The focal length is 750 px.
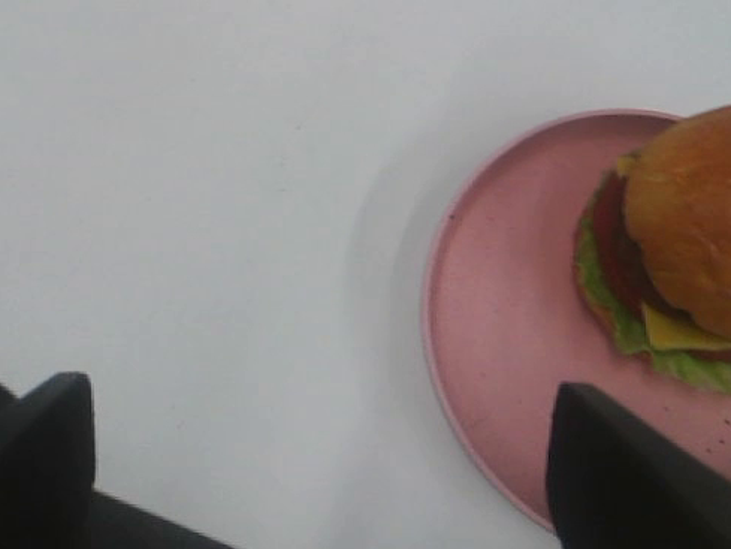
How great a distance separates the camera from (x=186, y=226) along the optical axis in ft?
1.113

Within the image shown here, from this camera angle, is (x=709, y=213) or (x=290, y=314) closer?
(x=709, y=213)

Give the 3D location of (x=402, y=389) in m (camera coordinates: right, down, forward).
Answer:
(0.016, 0.050, 0.330)

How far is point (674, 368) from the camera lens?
0.324 m

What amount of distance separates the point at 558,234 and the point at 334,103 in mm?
125

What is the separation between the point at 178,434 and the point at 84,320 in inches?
2.57

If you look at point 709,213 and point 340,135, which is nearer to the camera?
point 709,213

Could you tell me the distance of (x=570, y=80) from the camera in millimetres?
386

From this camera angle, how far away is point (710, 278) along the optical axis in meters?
0.282

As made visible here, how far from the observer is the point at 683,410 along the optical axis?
1.121 feet

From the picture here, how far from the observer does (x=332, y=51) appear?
373 mm

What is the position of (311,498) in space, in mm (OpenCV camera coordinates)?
(-22, 92, 314)

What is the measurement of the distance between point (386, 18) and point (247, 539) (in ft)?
0.845

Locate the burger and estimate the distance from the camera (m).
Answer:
(725,220), 0.275 m

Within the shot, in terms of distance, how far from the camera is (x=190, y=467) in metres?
0.312

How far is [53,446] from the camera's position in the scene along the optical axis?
0.319 ft

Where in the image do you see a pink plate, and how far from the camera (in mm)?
(510,308), 343 mm

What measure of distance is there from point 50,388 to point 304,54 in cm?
29.5
